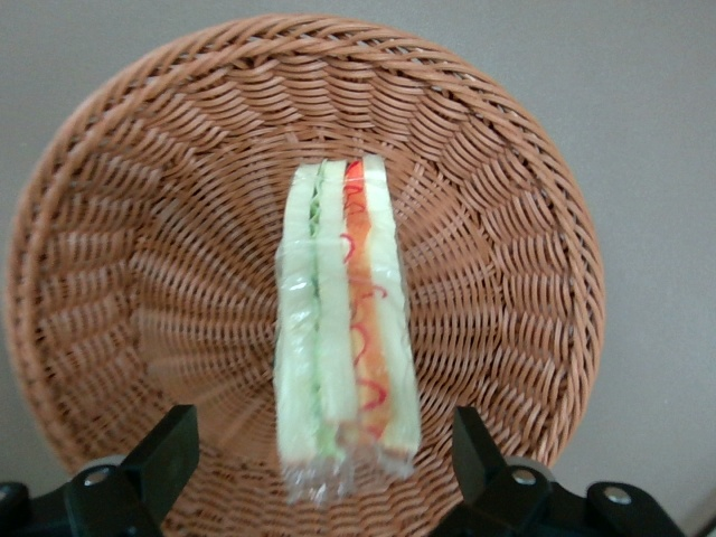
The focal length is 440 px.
How far is the sandwich from where the fingertips are (centimeters)? Return JSON.

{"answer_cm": 3.4}

